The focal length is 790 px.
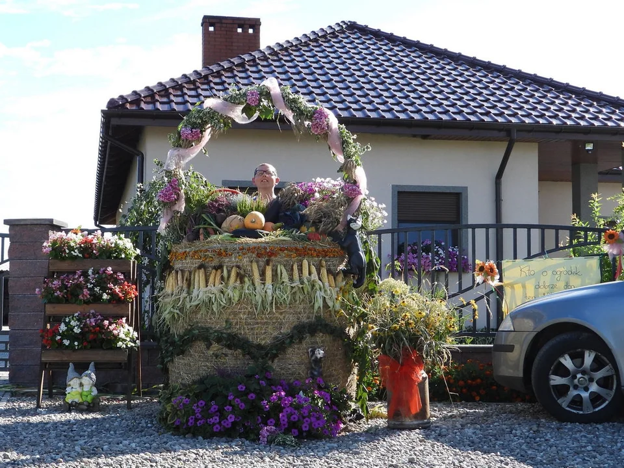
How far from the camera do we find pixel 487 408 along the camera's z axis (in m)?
7.06

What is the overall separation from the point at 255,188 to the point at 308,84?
211cm

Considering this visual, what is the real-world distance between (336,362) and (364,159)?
6.23 metres

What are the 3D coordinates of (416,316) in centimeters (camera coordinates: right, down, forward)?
(80, 63, 598)

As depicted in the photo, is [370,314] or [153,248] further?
[153,248]

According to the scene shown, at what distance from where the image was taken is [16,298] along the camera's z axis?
7.80 meters

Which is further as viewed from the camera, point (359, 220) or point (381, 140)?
point (381, 140)

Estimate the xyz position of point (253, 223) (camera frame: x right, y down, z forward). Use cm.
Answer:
(-48, -9, 640)

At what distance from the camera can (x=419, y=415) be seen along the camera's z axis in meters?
5.98

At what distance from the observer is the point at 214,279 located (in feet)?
19.8

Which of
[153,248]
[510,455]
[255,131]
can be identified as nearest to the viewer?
[510,455]

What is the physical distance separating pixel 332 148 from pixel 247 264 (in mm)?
1287

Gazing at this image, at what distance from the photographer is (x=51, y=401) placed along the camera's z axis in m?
7.15

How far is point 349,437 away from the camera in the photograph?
223 inches

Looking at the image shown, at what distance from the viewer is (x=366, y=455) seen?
5072 millimetres

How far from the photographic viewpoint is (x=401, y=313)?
236 inches

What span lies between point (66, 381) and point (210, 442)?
91.1 inches

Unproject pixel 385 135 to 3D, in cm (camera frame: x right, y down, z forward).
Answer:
(114, -152, 1214)

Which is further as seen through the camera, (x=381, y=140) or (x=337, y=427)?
(x=381, y=140)

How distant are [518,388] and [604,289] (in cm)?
110

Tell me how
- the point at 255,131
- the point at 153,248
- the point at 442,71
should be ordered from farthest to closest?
the point at 442,71, the point at 255,131, the point at 153,248

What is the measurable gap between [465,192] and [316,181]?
573 centimetres

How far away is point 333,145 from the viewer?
6544mm
